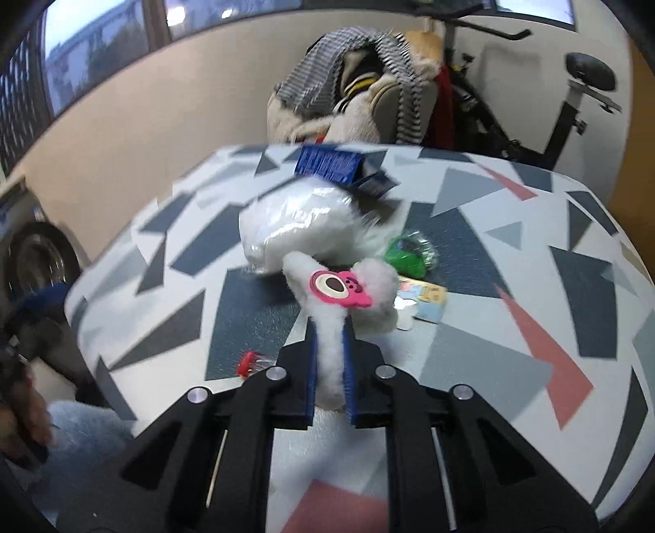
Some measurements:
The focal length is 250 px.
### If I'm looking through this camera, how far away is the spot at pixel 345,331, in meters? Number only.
0.100

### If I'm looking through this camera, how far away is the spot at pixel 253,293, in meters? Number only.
0.230

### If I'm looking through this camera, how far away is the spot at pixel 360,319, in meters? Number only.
0.125

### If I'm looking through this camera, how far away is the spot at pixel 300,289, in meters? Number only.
0.149

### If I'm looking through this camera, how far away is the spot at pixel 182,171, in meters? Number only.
0.956

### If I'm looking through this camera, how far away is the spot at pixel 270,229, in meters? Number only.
0.201

